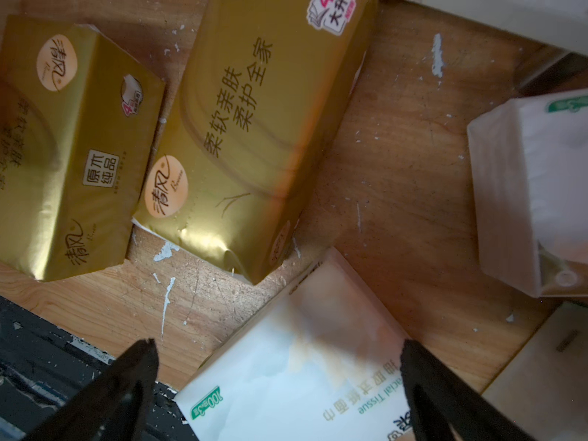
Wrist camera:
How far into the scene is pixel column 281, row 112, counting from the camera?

Its depth is about 122 mm.

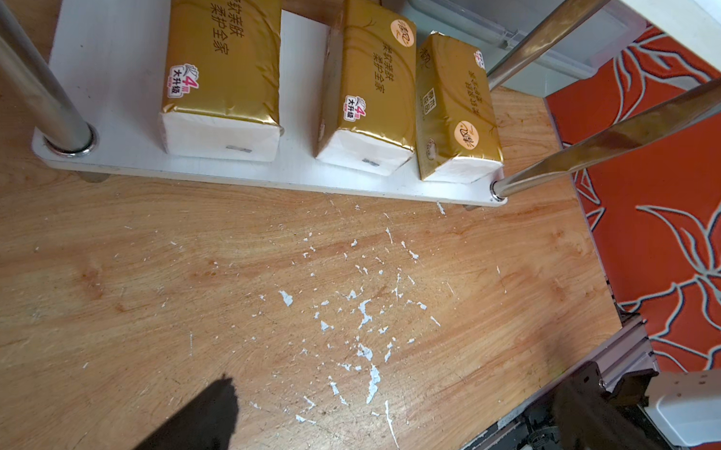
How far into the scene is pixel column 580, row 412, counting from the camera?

Its depth is about 79 mm.

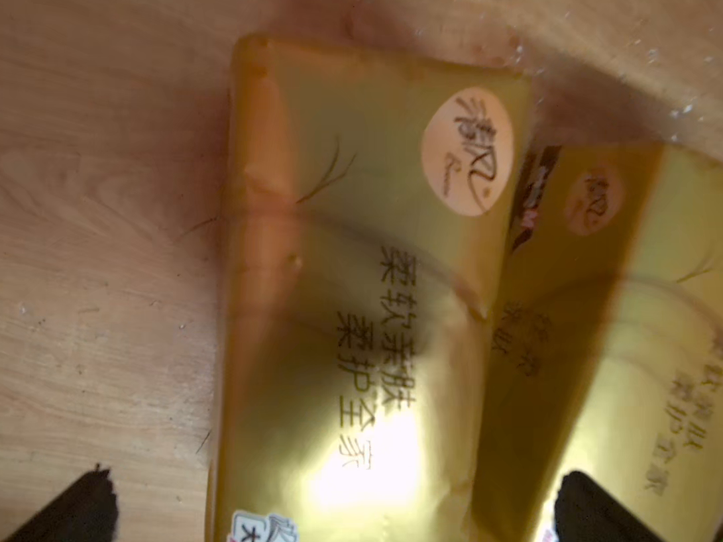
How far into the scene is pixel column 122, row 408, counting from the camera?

Its depth is about 178 mm.

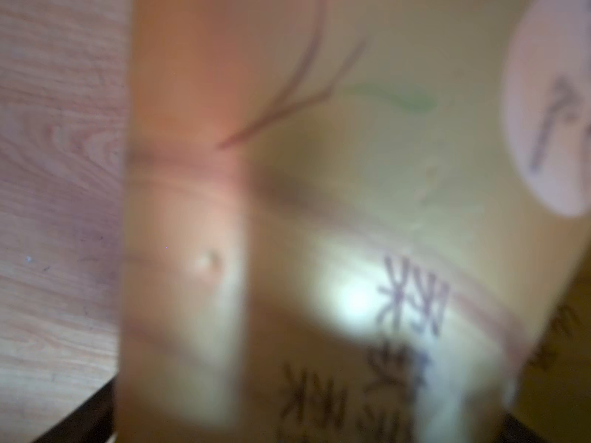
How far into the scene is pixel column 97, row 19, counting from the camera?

Its depth is about 82 mm.

